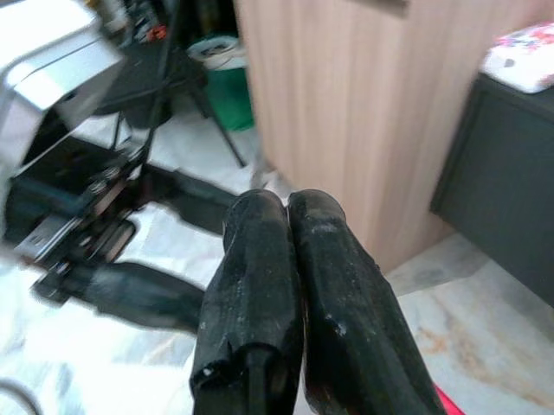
Question: the surface at (331, 150) or the surface at (466, 136) nearer to camera
Answer: the surface at (466, 136)

Question: Give me the range from the camera to the surface at (399, 250).
Answer: approx. 896 mm

Question: is the surface at (490, 84) further away than 1000 mm from cam
Reply YES or NO.
Answer: NO

Question: Depth check: is the surface at (424, 279) in front of the surface at (332, 225) from the camera's point of view? Reply YES or NO.
Answer: NO

Question: Given 140 mm, is the surface at (47, 86) nearer the camera than that? Reply YES or NO.
Answer: YES

Question: Distance from the surface at (332, 225) to the surface at (47, 86)?
Answer: approx. 89 mm

